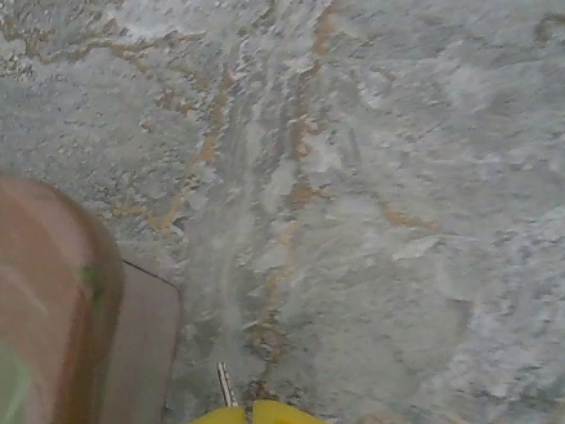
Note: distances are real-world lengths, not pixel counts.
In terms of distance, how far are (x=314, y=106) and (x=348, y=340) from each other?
0.241 ft

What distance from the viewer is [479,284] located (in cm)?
15.2

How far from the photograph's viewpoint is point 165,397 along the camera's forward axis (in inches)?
5.55

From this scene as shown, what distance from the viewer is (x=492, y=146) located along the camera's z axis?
162mm

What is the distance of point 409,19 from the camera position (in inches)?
6.75

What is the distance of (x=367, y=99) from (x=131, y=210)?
0.082 m

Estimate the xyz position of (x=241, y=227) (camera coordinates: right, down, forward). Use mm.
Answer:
(-13, 5, 153)

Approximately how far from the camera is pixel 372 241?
154mm

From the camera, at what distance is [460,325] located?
149 mm

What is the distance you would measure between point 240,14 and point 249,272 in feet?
0.282

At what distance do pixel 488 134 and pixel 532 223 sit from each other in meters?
0.030

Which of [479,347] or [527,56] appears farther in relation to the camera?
[527,56]

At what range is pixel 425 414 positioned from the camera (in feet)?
0.468

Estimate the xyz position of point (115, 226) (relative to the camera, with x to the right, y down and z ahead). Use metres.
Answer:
(-0.052, 0.004, 0.152)

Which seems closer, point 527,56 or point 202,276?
point 202,276

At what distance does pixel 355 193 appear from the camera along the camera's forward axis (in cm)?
15.7

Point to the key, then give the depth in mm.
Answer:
(225, 383), 142 mm
